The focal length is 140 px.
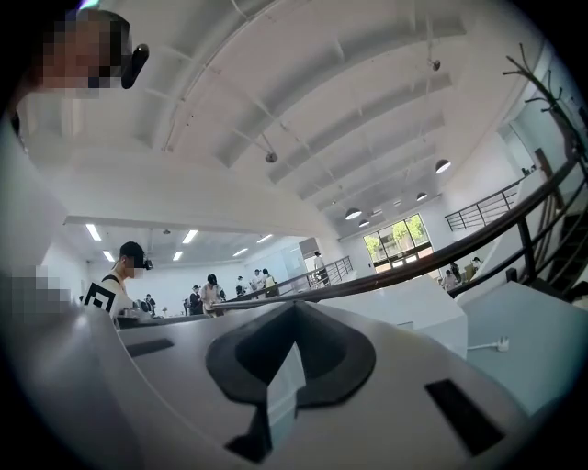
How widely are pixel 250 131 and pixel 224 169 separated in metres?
1.034

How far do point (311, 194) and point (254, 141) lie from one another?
3066 millimetres

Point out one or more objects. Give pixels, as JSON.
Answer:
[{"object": "microwave", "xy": [419, 307]}]

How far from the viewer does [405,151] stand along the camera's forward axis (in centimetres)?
351.0

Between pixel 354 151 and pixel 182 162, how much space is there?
4293mm

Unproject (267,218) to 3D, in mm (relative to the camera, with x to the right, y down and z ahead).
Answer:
(-707, -438, 3477)

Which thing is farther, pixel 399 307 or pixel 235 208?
pixel 235 208

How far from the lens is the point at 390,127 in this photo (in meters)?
2.794

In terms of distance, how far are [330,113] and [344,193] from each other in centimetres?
317.4

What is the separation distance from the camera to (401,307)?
0.796 feet

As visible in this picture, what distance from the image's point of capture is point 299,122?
8.212ft

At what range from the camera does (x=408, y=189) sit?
4922mm

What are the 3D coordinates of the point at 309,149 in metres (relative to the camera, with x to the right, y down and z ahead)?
(0.335, -2.173, 3.139)

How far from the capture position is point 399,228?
5.213 metres

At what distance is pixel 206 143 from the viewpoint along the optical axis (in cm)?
214.6

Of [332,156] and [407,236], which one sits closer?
[332,156]

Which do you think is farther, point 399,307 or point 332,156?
point 332,156

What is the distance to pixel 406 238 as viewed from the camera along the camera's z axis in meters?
5.028
